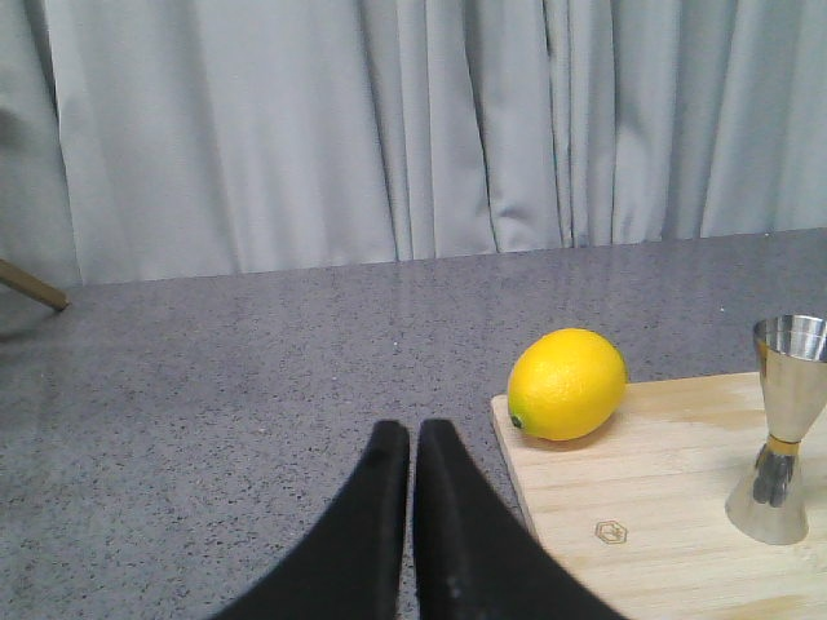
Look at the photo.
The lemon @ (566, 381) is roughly 7.6 cm across.
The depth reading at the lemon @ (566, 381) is 39.8 cm.
